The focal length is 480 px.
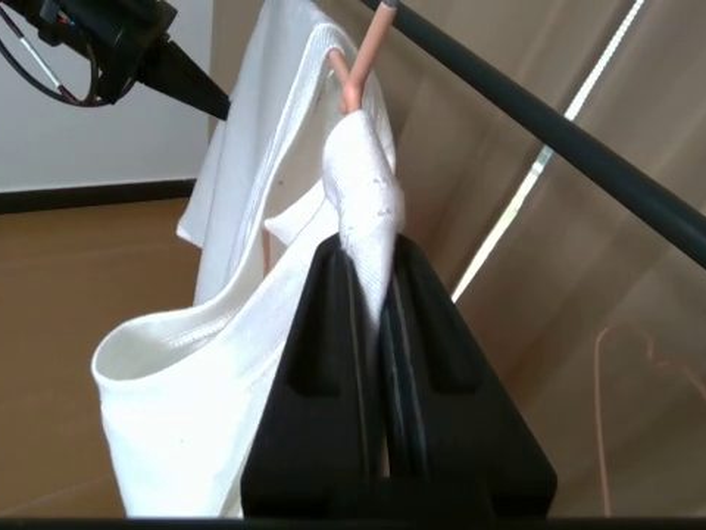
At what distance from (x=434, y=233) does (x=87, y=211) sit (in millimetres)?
1534

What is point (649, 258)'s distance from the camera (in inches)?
21.43

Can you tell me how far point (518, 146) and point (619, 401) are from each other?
36.3 centimetres

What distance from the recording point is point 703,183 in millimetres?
500

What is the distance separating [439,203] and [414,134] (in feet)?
0.423

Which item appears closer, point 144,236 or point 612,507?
point 612,507

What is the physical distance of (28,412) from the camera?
1.217m

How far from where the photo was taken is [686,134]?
1.676ft

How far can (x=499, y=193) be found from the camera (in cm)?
71.8

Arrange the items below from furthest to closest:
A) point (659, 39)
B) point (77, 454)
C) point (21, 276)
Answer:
1. point (21, 276)
2. point (77, 454)
3. point (659, 39)

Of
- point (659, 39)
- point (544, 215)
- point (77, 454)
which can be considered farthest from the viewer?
point (77, 454)

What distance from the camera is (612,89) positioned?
55.7 centimetres

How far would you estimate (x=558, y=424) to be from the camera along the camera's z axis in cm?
69.8

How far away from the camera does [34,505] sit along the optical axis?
3.530 feet

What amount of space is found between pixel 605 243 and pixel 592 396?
209 millimetres

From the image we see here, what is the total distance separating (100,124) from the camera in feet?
5.369

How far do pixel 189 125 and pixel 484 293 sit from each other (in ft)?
4.910

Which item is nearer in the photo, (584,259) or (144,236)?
(584,259)

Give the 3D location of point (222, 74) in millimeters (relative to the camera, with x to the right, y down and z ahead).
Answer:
(-397, -585, 1438)

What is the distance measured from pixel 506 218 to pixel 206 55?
122.9 cm

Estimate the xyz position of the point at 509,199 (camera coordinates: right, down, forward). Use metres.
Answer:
(0.231, -0.096, 0.705)

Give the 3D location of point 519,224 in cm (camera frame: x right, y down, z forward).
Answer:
(24.2, -5.8, 69.5)

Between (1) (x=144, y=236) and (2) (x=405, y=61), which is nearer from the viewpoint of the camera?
(2) (x=405, y=61)
